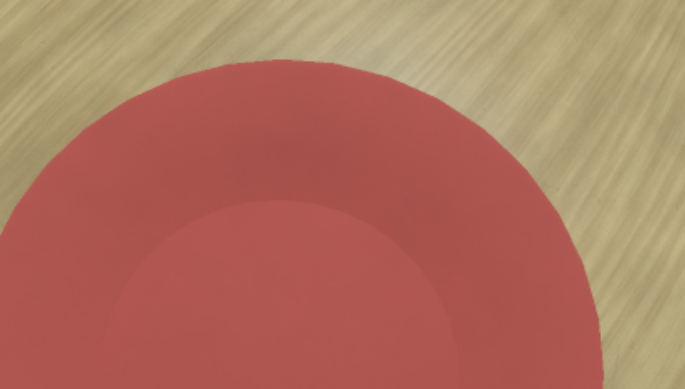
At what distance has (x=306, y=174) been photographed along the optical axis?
0.19 meters

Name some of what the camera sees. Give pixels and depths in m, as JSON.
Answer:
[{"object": "plate", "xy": [305, 297], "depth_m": 0.184}]

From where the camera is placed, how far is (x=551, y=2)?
230 mm

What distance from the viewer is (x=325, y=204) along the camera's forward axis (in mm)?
194

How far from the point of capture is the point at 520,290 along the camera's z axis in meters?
0.18

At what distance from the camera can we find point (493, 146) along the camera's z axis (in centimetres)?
18.3

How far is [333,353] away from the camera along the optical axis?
0.18 meters

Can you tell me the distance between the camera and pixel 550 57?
22.1cm

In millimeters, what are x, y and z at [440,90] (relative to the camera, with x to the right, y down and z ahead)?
(41, -43, 213)

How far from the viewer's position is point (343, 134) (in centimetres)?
19.2
